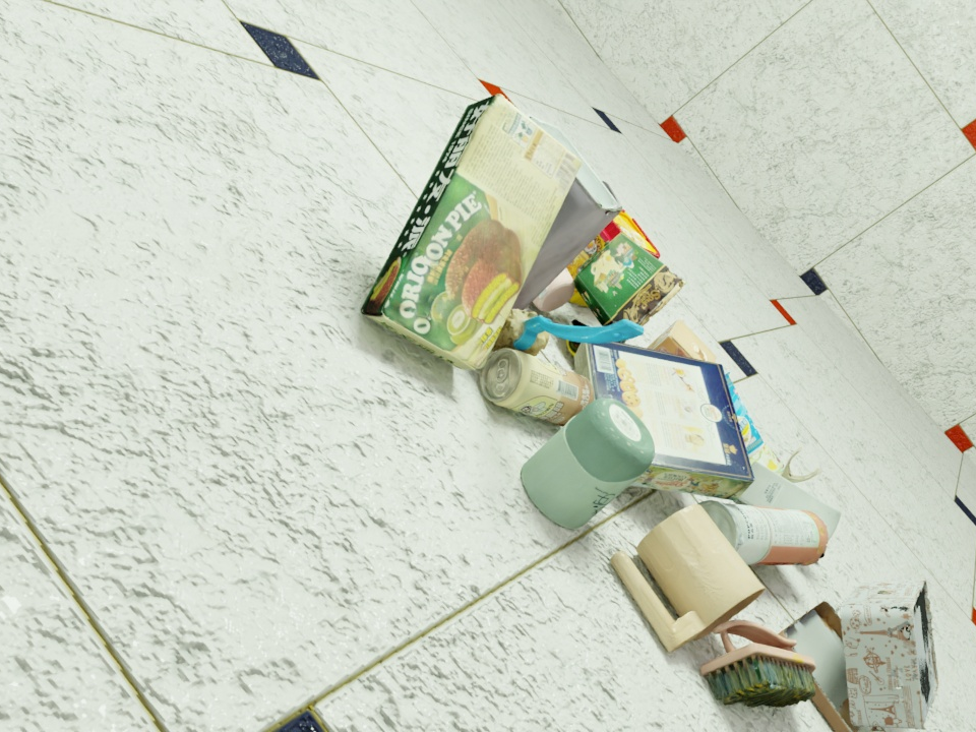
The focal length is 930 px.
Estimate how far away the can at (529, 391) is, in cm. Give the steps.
Edges: (481, 369), (585, 405)
Physical size ≈ 11.3 cm
Size in pixels = √((585 - 481)² + (405 - 369)²) = 110 px
Distance = focal length · physical size / size in pixels = 930 · 11.3 / 110 = 95.5 cm
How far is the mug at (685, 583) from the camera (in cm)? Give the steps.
Edges: (656, 525), (723, 623)
Physical size ≈ 11.4 cm
Size in pixels = √((723 - 656)² + (623 - 525)²) = 119 px
Distance = focal length · physical size / size in pixels = 930 · 11.4 / 119 = 89.1 cm
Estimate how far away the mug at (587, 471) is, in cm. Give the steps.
Edges: (538, 509), (638, 418)
Physical size ≈ 12.8 cm
Size in pixels = √((638 - 538)² + (509 - 418)²) = 135 px
Distance = focal length · physical size / size in pixels = 930 · 12.8 / 135 = 88.2 cm
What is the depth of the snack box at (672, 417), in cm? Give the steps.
Edges: (580, 345), (751, 483)
Physical size ≈ 24.5 cm
Size in pixels = √((751 - 580)² + (483 - 345)²) = 220 px
Distance = focal length · physical size / size in pixels = 930 · 24.5 / 220 = 103.6 cm
